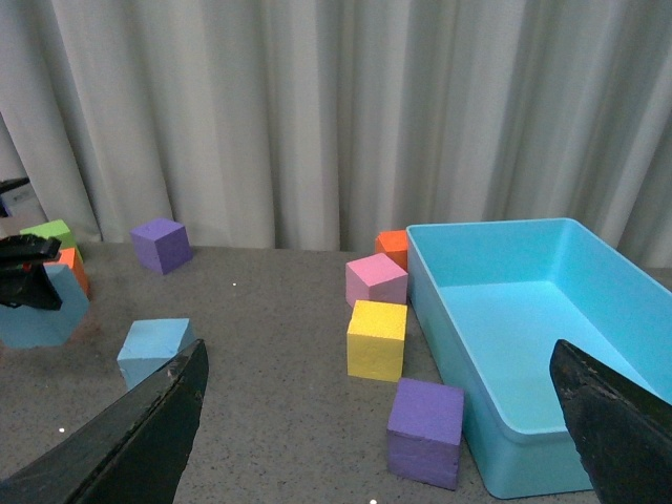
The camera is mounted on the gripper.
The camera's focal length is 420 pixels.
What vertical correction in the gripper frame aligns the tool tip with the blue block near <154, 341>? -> down 8.5 in
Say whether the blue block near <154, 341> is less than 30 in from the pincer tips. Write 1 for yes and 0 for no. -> 1
